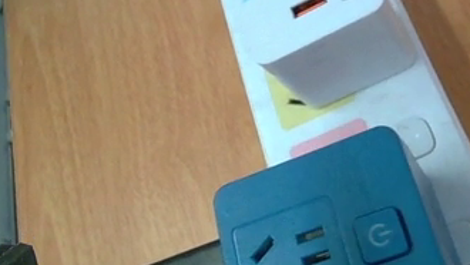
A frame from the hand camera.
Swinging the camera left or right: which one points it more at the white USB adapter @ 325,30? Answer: right
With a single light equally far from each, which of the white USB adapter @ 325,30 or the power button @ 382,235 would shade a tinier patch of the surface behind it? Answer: the power button
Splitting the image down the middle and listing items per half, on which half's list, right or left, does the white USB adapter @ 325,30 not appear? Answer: left
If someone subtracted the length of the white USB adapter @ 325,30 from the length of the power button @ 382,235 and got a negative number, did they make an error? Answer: no
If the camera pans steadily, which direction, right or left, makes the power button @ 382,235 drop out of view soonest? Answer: left
